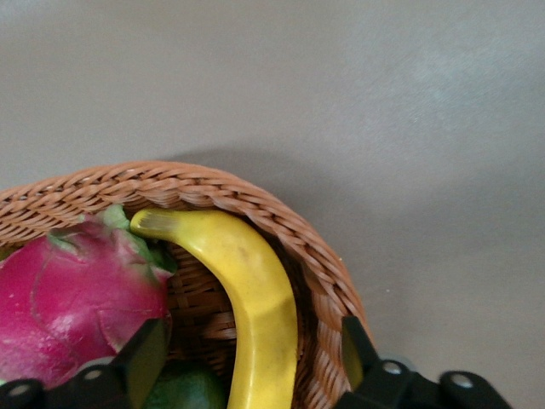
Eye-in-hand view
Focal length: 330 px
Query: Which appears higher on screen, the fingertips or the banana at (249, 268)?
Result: the banana at (249, 268)
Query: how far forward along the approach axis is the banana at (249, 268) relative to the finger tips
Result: roughly 2.6 cm
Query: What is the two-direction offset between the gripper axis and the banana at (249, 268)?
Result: left by 0.3 cm and up by 2.1 cm
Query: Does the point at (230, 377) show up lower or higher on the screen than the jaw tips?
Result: lower
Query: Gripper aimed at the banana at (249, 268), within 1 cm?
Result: nope
